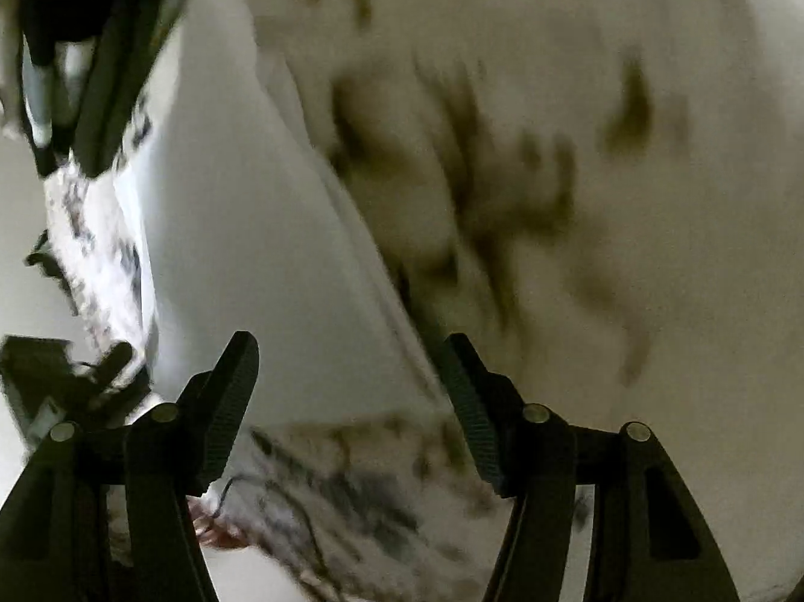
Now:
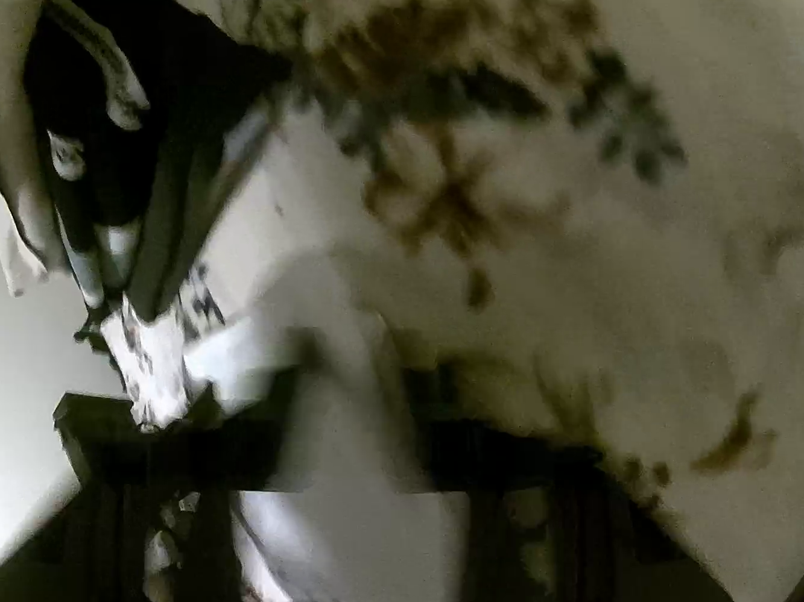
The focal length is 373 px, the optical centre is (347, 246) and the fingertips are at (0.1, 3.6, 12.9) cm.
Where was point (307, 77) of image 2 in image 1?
out of view
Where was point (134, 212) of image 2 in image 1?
[92, 30]
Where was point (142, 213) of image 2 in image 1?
[98, 34]
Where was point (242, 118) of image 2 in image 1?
out of view
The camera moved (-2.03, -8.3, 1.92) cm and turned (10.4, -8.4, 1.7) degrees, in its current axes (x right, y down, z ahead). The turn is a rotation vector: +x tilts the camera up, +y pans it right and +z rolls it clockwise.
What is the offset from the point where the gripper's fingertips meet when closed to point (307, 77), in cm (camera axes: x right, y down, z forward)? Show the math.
Match in image 1: out of view, so can't triangulate
Depth by eye: about 16.8 cm
Right of the camera: about -2.0 cm
Down from the camera: about -8.3 cm
From the fingertips = (right, down, depth) - fingertips = (-2.0, -8.3, 16.8) - (0.1, 3.6, 12.9) = (-2.1, -11.9, 3.9) cm
Would the fingertips close on that exact spot? no
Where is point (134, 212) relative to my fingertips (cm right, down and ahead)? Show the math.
Match in image 1: (92, 30)
Lens distortion: too large to triangulate
Depth by eye: about 21.3 cm
Right of the camera: about -13.9 cm
Down from the camera: about -2.2 cm
From the fingertips = (right, down, depth) - fingertips = (-13.9, -2.2, 21.3) - (0.1, 3.6, 12.9) = (-14.0, -5.8, 8.4) cm
Would the fingertips close on that exact spot? no
